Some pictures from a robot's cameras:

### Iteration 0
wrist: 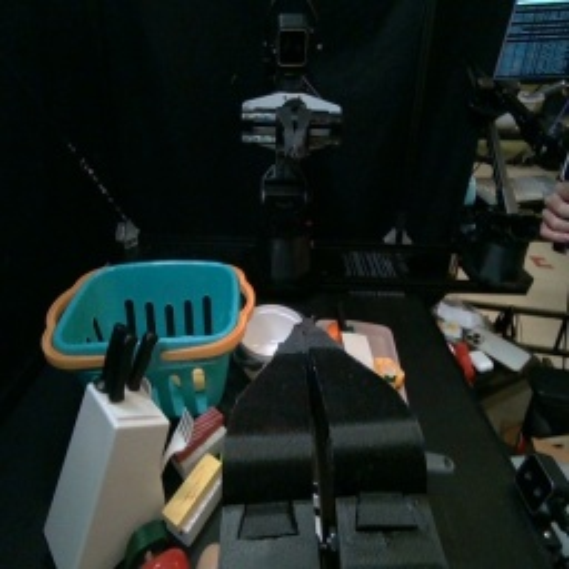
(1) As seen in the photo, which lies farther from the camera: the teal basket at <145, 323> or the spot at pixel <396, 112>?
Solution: spot at pixel <396, 112>

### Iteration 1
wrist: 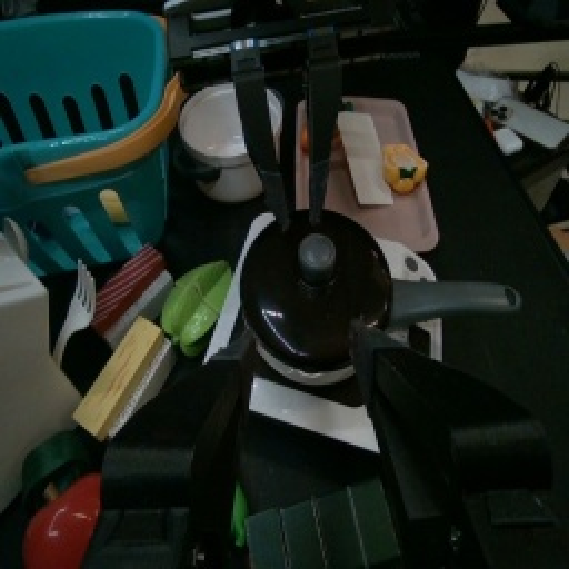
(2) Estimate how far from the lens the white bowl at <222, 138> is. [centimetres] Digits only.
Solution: 42.8
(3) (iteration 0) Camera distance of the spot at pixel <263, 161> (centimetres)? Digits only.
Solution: 85.4
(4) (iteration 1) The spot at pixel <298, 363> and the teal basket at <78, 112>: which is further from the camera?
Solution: teal basket at <78, 112>
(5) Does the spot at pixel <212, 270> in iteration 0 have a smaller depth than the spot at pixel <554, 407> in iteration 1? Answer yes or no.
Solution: no
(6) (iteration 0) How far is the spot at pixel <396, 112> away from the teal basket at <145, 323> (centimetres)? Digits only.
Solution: 65.0
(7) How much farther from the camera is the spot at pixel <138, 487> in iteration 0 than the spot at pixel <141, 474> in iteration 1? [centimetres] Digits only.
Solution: 28.6
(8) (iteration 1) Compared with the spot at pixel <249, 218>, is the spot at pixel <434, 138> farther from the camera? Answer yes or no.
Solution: yes
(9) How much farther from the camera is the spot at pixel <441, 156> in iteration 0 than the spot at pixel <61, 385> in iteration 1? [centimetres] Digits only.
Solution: 60.0
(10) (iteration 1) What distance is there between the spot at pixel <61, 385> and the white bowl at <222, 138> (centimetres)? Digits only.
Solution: 27.7
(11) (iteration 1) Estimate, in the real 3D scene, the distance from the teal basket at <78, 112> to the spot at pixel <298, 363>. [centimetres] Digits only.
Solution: 34.7
